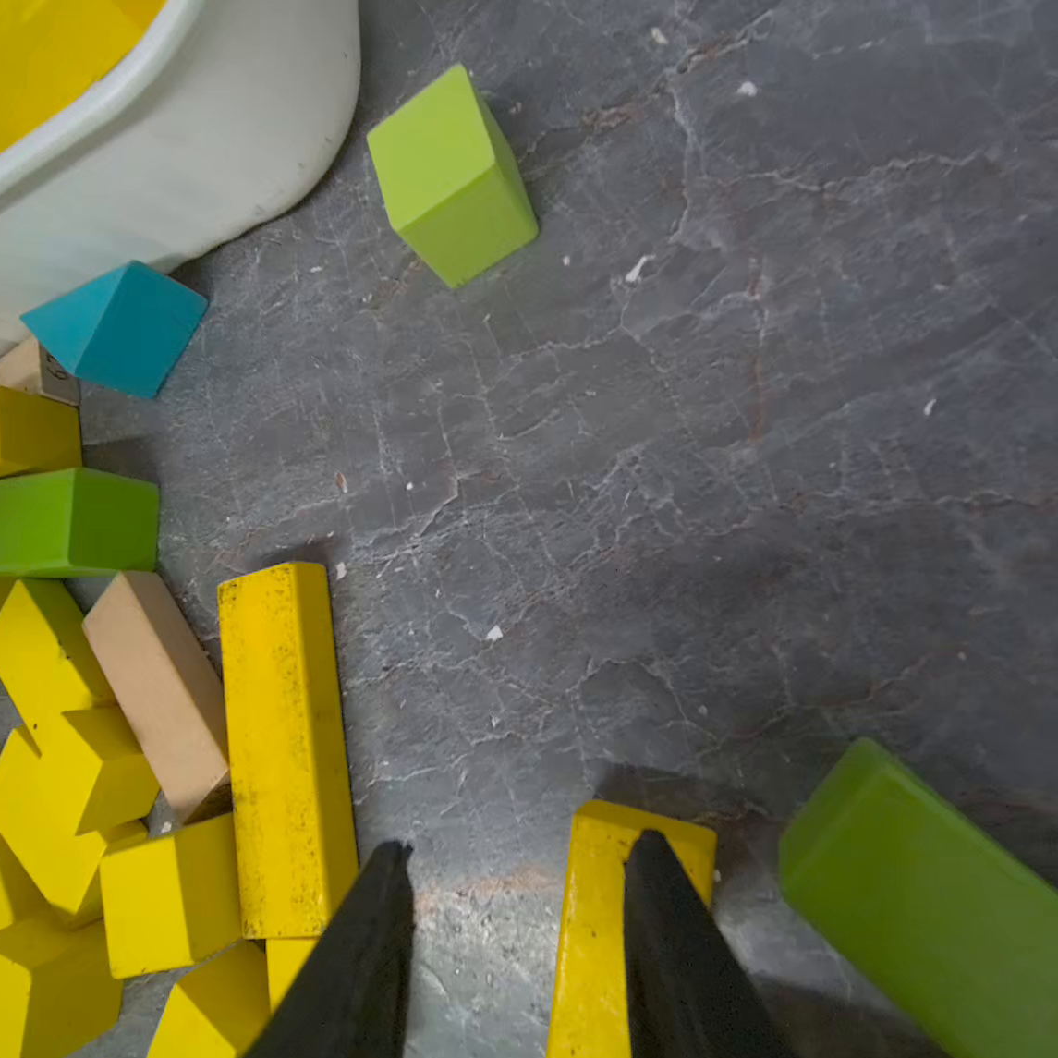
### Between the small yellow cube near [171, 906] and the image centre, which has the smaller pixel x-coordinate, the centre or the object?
the object

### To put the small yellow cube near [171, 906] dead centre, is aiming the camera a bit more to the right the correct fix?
no

